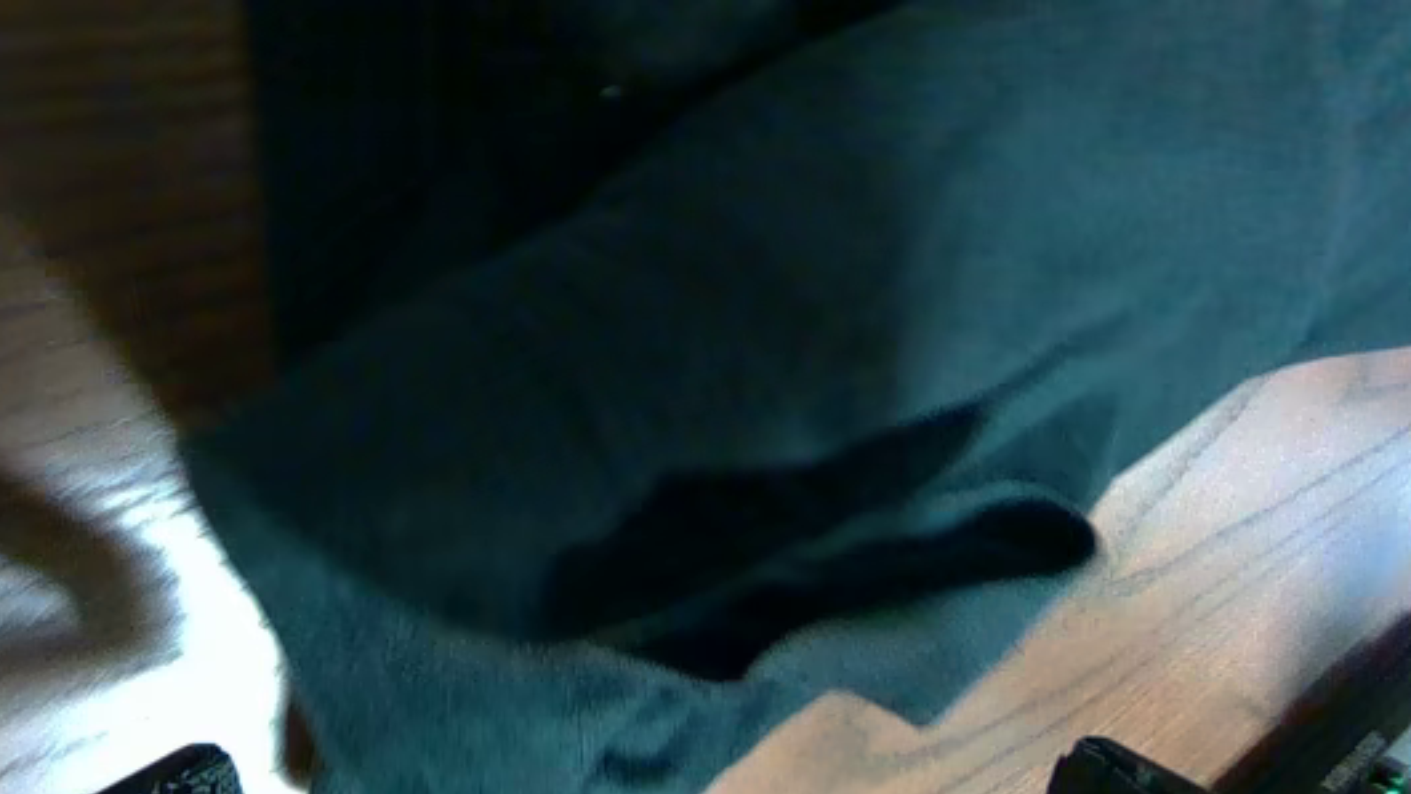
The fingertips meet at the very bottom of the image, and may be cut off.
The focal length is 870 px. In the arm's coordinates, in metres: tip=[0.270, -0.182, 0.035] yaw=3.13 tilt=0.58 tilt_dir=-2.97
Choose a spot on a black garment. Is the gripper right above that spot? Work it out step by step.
Black garment: at (674, 483)
Where the gripper would land: (576, 719)
Error right in the picture ≈ 0.003 m
Error up in the picture ≈ 0.035 m
Picture right, in the arm's axes = (cos(yaw), sin(yaw)) = (cos(3.13), sin(3.13)) = (-1.000, 0.012)
Picture up, in the arm's axes = (-sin(yaw), cos(yaw)) = (-0.012, -1.000)
Move = error right * picture right + error up * picture up = 0.003 * (-1.000, 0.012) + 0.035 * (-0.012, -1.000) = (-0.003, -0.035) m
Goal = tip + move = (0.270, -0.182) + (-0.003, -0.035) = (0.267, -0.217) m
Length of the move = sqrt((-0.003)^2 + (-0.035)^2) = 0.035 m
Lined up (within 0.02 m)? 0.035 >= 0.02, so no
